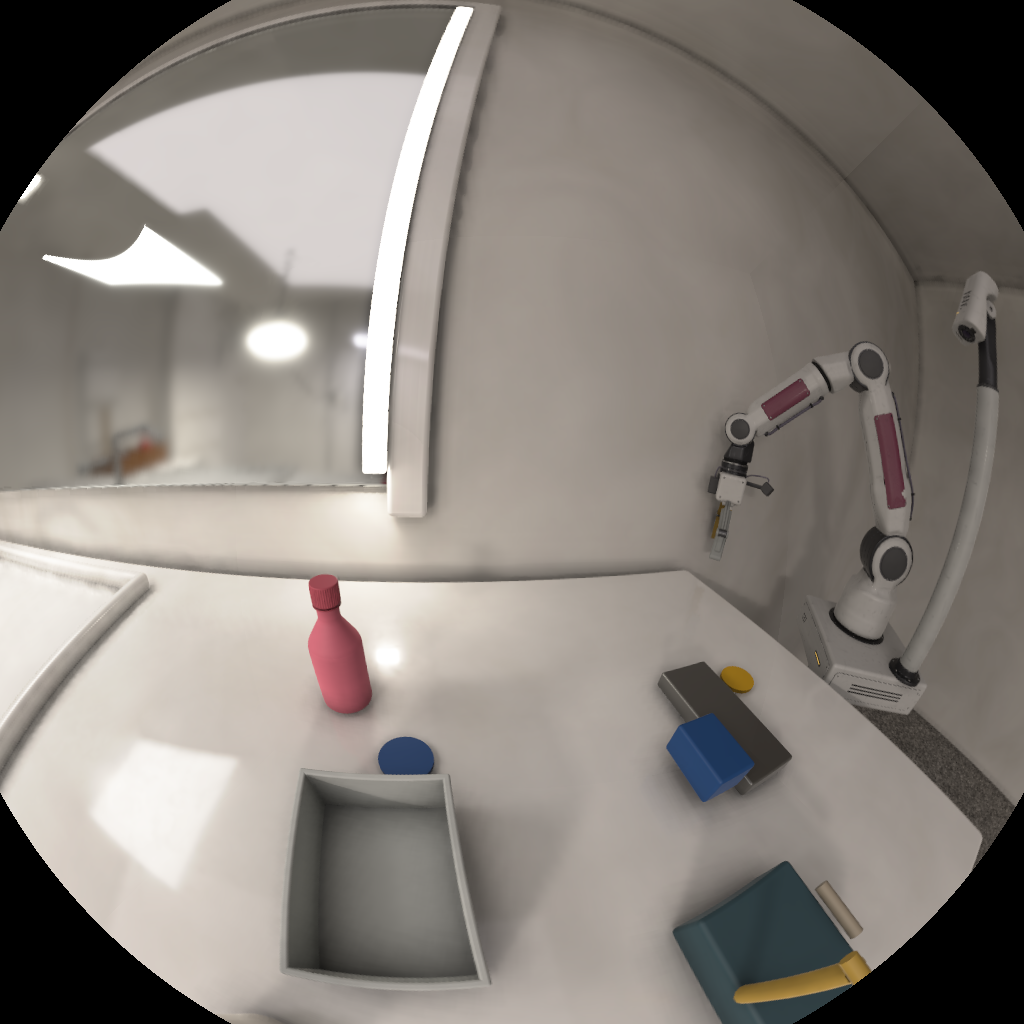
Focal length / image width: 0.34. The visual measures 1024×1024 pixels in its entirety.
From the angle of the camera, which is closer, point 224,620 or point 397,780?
point 397,780

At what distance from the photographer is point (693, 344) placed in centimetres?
63.9

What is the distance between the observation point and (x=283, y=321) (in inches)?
17.45

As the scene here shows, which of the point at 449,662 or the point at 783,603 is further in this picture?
the point at 783,603

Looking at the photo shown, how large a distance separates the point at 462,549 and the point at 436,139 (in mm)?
804

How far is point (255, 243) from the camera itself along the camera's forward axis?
373mm

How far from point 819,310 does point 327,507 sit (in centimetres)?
146.8

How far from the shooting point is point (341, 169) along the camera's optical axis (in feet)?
1.182

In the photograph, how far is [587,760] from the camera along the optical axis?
0.972ft

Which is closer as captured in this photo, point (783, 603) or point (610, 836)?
point (610, 836)

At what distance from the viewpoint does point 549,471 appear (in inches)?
26.06

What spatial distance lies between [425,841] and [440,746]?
0.116 m

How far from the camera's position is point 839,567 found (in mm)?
1122

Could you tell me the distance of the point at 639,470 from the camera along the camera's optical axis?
0.705 m

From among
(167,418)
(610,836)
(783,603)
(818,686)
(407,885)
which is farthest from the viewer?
(783,603)

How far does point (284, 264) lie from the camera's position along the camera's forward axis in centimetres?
40.6

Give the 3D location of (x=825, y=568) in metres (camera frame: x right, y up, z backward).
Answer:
(1.345, -0.242, -1.074)

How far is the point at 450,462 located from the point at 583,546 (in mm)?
328

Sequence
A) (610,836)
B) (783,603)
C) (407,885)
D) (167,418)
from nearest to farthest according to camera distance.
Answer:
(407,885) → (610,836) → (167,418) → (783,603)

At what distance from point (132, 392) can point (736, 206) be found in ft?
4.834

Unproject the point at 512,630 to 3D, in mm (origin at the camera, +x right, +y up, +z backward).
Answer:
(1, -180, -514)

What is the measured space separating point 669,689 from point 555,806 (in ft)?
0.704

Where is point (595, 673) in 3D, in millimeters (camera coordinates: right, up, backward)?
(112, -217, -431)
